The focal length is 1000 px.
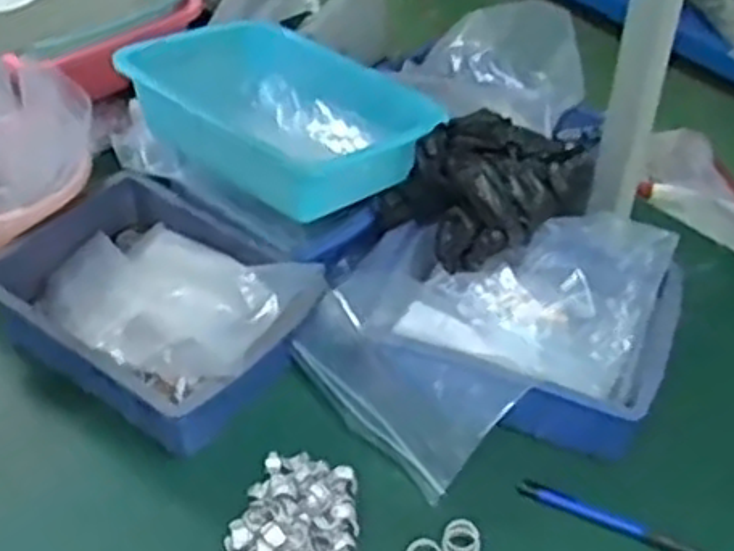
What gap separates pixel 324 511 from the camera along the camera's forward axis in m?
0.725

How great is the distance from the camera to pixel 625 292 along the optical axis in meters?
0.835

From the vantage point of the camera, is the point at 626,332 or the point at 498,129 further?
the point at 498,129

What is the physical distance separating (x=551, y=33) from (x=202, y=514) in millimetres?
597

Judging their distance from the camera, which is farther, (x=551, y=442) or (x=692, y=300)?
(x=692, y=300)

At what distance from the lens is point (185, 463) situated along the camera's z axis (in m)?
0.772

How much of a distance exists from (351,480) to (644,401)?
8.81 inches

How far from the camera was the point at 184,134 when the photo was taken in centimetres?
91.0

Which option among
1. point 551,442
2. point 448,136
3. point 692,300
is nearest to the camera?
point 551,442

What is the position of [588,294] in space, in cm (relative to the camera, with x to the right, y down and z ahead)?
(18.6, 1.6, 83.6)

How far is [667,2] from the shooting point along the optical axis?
0.738m

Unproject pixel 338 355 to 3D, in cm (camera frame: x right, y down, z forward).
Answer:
(-2.2, 6.4, 80.1)

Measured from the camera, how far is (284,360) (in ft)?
2.677

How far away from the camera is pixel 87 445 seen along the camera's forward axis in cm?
79.4

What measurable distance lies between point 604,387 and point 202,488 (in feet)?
1.042

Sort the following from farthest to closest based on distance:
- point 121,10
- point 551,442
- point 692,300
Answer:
point 121,10 → point 692,300 → point 551,442

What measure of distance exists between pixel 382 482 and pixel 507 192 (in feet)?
0.826

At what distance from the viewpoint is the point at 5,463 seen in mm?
784

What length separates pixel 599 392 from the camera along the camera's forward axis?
77.0 cm

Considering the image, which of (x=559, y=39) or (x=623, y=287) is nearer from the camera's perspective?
(x=623, y=287)

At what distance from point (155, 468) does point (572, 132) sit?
0.511 meters

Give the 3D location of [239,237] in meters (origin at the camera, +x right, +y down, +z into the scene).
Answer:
(-0.111, -0.033, 0.871)

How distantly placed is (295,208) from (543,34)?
0.365 meters
